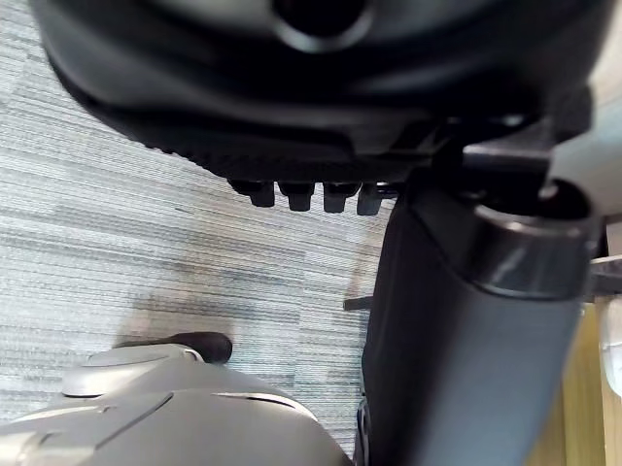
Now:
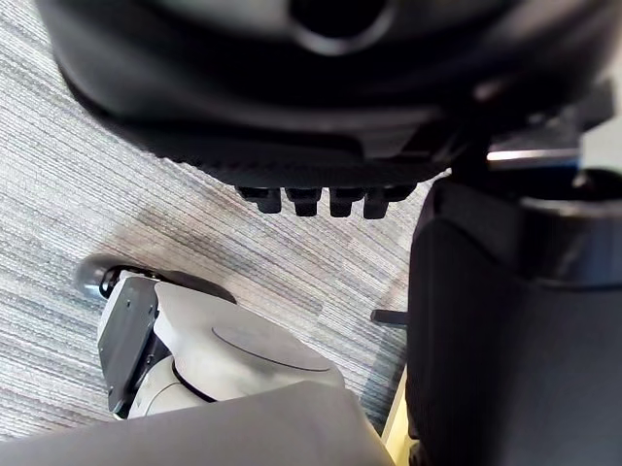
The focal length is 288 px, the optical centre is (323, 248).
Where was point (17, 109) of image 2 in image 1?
[21, 266]
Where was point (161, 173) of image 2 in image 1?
[138, 268]
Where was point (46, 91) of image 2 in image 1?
[35, 246]
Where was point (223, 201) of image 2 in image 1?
[191, 269]
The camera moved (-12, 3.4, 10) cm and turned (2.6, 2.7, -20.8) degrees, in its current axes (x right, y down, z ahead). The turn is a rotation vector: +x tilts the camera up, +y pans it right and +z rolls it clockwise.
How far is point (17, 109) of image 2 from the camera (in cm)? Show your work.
In image 1: (21, 266)
Lens distortion: too large to triangulate
Depth ~ 31.6 cm
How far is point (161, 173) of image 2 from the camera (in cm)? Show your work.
In image 1: (138, 268)
Lens distortion: small
Corrected for the turn = (138, 268) rotated by (-2.6, -2.7, 20.8) degrees = (121, 210)
Shift in x = 121 - 161 = -40 px
Pixels from centre = 121 - 323 = -202 px
Depth = (focal length * move right - pixels from centre * move ahead) / shift = (288 * (-12) - (-202) * 10) / (-40) = (-3456 - (-2020)) / (-40) = -1436 / (-40) = 35.9 cm
